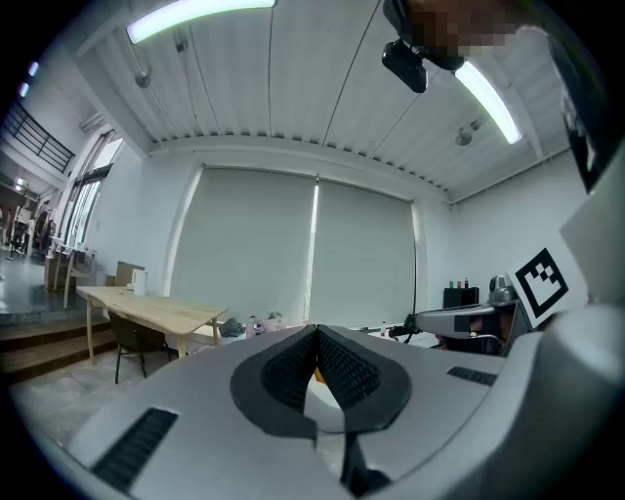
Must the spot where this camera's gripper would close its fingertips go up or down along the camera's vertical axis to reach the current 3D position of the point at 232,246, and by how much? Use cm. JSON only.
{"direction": "up", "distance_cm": 11.9}

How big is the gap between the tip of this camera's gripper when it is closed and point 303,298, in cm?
174.7

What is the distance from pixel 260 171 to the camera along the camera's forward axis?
188.8 centimetres

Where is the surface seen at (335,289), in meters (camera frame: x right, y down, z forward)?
(0.250, 0.478, 1.823)

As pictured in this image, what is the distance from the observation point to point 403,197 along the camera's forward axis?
2255 mm

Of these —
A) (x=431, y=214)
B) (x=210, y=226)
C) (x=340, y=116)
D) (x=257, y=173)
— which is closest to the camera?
(x=340, y=116)

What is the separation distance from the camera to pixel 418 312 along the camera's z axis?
1.960m

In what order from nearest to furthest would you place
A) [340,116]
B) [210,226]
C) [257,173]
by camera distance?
[340,116] < [210,226] < [257,173]

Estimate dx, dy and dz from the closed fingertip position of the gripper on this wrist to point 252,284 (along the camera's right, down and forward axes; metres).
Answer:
(-0.766, 0.341, 1.555)

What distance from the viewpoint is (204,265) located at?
1567 mm

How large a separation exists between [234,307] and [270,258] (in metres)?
0.737

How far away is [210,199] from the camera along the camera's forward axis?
1.690 meters

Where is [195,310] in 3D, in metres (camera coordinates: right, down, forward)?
(-1.058, 0.515, 1.038)

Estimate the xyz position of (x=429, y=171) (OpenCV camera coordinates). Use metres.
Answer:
(1.882, -1.339, 1.902)

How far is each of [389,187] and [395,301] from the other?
5.916 ft

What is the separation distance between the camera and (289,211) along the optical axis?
188.8cm

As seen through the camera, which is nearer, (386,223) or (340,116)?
(340,116)

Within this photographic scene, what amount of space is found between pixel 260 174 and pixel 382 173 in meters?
1.780

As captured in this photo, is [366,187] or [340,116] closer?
[340,116]

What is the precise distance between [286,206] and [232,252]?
90.5 cm

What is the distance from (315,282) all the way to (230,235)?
1215 mm

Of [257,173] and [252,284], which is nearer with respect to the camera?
[252,284]

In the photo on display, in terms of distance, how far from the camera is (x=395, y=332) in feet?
5.675

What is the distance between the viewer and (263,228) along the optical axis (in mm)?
1786

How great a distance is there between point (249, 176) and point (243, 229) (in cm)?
80.6

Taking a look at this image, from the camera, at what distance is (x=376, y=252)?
2.024m

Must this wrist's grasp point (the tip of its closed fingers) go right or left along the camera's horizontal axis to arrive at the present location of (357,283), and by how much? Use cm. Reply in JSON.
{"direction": "right", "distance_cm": 55.4}
